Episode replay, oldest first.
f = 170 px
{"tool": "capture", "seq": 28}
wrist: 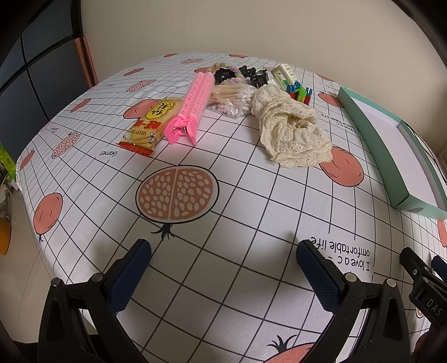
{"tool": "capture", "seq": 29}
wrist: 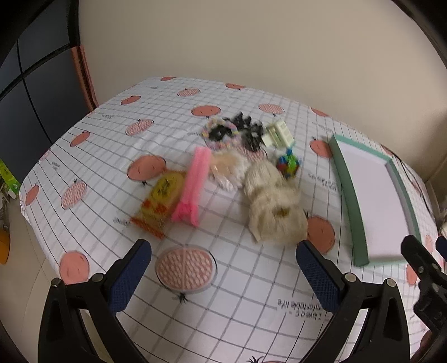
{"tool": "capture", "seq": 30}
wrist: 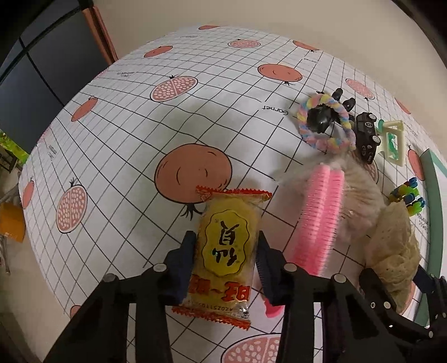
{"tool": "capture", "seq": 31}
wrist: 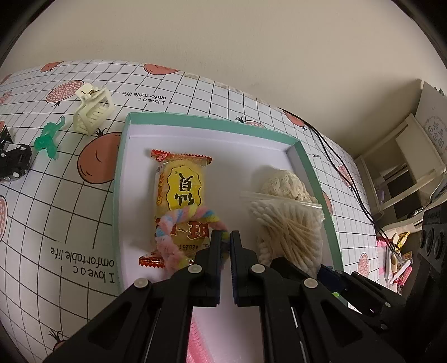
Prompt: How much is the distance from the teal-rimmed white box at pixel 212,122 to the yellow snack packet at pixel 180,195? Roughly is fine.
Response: Approximately 10 centimetres.

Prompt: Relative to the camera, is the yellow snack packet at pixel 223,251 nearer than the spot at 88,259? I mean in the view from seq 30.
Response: Yes.

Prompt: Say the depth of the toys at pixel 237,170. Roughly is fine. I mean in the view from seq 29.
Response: Approximately 23 centimetres.

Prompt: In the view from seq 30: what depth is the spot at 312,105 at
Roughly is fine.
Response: Approximately 13 centimetres.

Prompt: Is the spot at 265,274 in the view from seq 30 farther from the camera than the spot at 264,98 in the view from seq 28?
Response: No.

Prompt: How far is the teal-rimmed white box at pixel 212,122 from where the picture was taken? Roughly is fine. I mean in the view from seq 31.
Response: Approximately 18 centimetres.

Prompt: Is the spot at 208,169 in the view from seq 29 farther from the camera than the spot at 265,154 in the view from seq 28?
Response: Yes.

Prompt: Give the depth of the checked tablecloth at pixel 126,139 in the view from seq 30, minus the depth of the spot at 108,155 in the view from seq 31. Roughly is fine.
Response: 3 centimetres.

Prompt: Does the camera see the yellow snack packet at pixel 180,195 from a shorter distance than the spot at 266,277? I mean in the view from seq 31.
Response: No.

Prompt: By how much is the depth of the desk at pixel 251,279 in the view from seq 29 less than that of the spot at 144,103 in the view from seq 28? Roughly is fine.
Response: 6 centimetres.

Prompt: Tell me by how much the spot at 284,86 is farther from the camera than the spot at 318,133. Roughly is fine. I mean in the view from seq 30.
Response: Approximately 4 centimetres.

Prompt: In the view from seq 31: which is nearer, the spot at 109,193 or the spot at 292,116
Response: The spot at 109,193.

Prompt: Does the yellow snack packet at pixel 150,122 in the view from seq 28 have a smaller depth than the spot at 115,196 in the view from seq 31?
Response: No.

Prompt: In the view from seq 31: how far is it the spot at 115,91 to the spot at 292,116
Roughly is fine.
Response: Approximately 34 centimetres.

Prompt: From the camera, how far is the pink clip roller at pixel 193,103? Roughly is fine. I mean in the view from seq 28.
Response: Approximately 16 centimetres.

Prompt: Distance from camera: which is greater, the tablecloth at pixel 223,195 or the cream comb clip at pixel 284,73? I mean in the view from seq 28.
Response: The cream comb clip.

